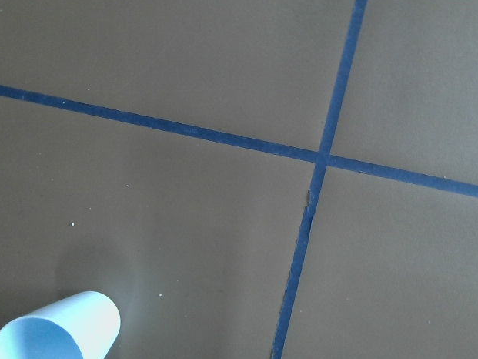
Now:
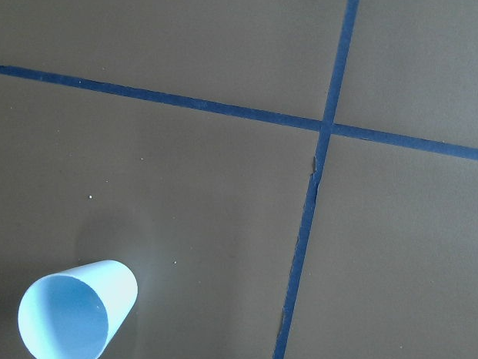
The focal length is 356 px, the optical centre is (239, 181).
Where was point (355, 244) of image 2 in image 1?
[350, 282]
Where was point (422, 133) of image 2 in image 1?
[423, 168]
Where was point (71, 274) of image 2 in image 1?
[47, 315]
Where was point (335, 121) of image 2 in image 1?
[331, 152]
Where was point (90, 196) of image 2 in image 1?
[72, 223]
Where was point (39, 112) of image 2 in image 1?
[20, 132]
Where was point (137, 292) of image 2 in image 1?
[120, 324]
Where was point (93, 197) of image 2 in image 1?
[75, 224]
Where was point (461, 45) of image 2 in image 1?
[467, 77]
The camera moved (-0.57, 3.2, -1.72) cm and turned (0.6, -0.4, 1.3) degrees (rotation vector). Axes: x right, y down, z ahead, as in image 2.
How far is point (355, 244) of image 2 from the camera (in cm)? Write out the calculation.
In image 1: (350, 282)
Lens distortion: small
Without the rotation = (350, 282) rotated by (-0.6, 0.4, -1.3) degrees = (355, 284)
Shift in y = 284 - 244 = 40 px
Pixels from centre = 284 - 181 = 103 px
Depth = (focal length * move down - pixels from centre * move ahead) / shift = (356 * 3.2 - 103 * (-1.72)) / 40 = (1139.2 - (-177.16)) / 40 = 1316.36 / 40 = 32.9 cm
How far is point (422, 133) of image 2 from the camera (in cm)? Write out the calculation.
In image 1: (423, 168)
Lens distortion: small
Without the rotation = (423, 168) rotated by (-0.6, 0.4, -1.3) degrees = (426, 167)
Shift in y = 167 - 133 = 34 px
Pixels from centre = 167 - 181 = -14 px
Depth = (focal length * move down - pixels from centre * move ahead) / shift = (356 * 3.2 - (-14) * (-1.72)) / 34 = (1139.2 - 24.08) / 34 = 1115.12 / 34 = 32.8 cm
